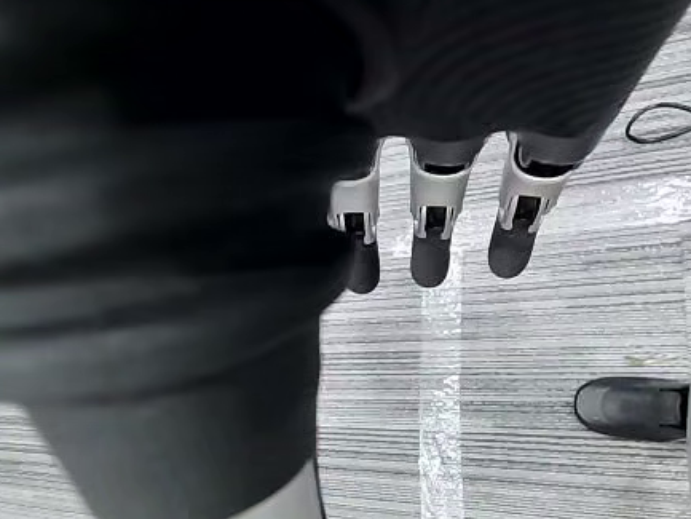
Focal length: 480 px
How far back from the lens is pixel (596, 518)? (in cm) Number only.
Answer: 45.7
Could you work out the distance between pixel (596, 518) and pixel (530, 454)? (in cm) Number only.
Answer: 9.0
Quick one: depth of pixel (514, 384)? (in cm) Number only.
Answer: 52.7
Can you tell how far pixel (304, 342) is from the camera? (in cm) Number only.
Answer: 6.2
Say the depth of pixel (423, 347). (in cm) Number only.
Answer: 58.5
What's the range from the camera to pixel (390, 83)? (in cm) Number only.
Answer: 6.7
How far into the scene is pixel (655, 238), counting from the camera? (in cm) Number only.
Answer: 51.6
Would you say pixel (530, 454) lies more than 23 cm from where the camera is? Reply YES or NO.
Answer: YES
